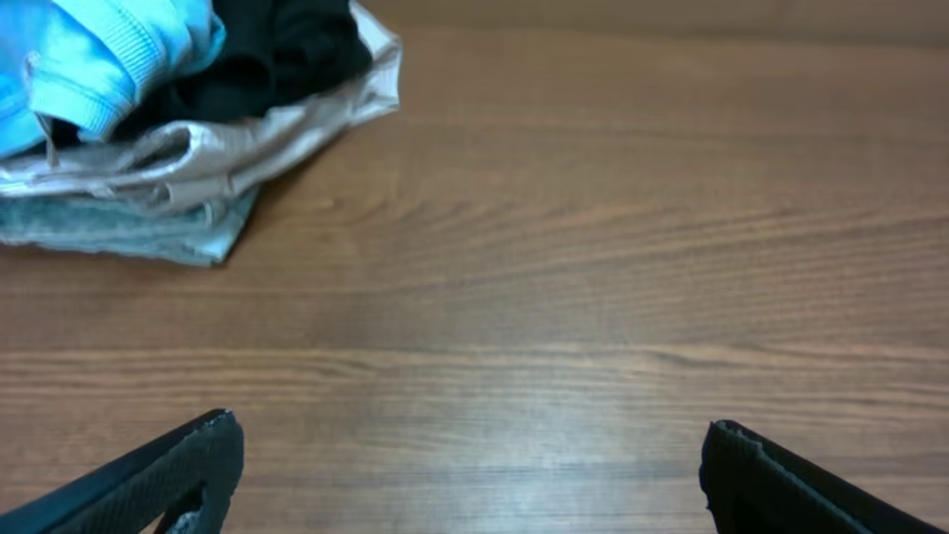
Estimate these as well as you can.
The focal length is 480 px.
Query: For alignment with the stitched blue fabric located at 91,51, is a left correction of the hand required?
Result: yep
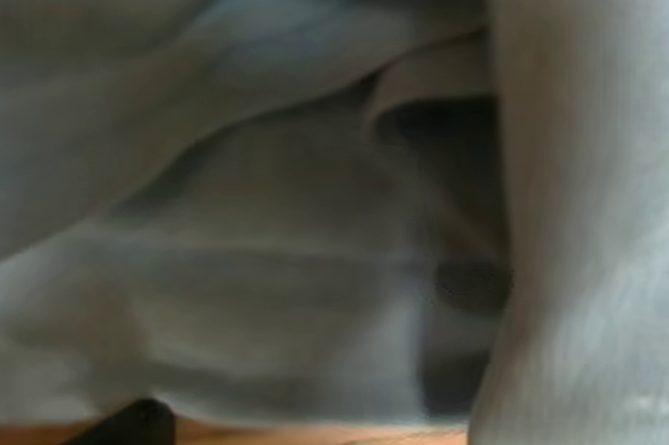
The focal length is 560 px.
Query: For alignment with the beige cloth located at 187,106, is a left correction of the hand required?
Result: yep
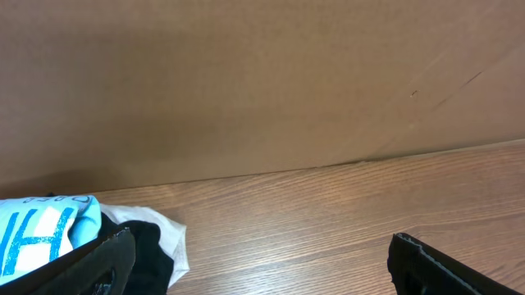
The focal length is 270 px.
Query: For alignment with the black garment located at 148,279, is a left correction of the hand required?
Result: yep
